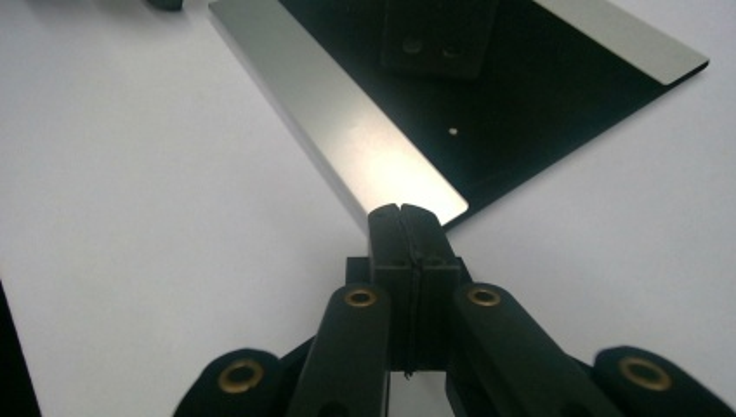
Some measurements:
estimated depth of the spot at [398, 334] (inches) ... 3.1
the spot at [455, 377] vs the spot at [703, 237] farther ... spot at [703, 237]
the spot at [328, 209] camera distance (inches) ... 6.1
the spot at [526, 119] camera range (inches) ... 7.0
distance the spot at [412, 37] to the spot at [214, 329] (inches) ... 6.2
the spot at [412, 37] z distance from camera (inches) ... 7.3
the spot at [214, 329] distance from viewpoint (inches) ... 5.1
